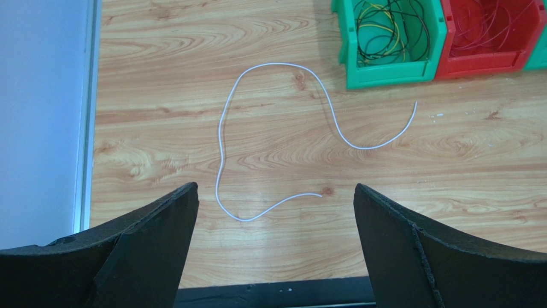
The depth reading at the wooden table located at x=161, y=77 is 43.6 cm.
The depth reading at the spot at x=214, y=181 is 40.0 cm.
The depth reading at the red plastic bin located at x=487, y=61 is 37.0 cm.
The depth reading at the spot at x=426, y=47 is 37.0 cm.
